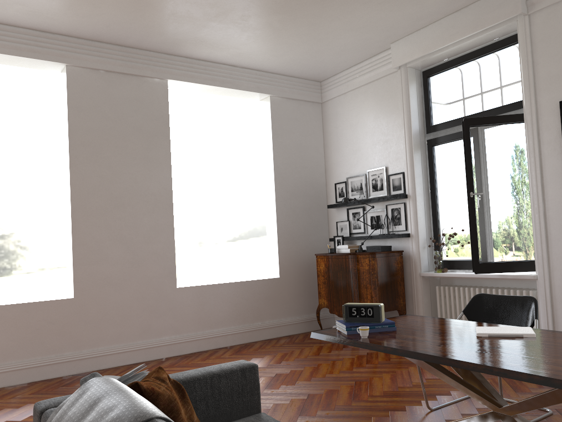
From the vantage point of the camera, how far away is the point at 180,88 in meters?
7.04

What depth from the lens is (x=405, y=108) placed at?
664 cm

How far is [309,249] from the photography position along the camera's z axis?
775 centimetres

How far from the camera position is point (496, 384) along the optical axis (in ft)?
14.6

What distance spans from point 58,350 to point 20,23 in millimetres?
3711

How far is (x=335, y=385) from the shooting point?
4.67 metres

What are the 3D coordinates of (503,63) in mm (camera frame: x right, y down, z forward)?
(2614, -1724, 5807)

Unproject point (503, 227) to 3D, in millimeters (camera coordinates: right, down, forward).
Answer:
(2477, 179, 5462)

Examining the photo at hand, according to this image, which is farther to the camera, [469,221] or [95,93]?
[95,93]

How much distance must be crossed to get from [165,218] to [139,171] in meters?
0.70

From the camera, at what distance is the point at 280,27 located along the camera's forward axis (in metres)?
6.03

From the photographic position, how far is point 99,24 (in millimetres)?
5687

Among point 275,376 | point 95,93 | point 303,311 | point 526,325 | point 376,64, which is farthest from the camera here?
point 303,311

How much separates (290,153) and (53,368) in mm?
4400

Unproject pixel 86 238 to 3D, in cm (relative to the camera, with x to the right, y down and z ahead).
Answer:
(-233, 33, 590)

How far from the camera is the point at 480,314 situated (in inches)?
160

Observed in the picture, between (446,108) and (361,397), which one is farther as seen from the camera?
(446,108)

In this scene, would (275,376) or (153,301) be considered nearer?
(275,376)

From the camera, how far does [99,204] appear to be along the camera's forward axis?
19.7 ft

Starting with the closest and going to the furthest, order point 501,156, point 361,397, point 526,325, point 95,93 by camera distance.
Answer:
point 526,325
point 361,397
point 501,156
point 95,93

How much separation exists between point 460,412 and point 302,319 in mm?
3913

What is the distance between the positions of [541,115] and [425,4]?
5.89ft

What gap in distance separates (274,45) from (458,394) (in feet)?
15.5
